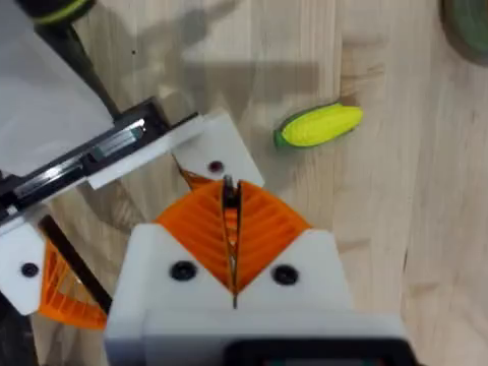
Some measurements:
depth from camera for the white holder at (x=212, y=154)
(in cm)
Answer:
approx. 22.2 cm
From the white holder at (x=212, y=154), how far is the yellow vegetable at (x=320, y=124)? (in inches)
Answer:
approx. 7.1 in
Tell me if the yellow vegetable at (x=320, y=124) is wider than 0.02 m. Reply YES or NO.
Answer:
YES
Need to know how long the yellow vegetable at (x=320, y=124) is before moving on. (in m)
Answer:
approx. 0.092 m
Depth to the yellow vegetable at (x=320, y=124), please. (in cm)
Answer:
approx. 36.6 cm
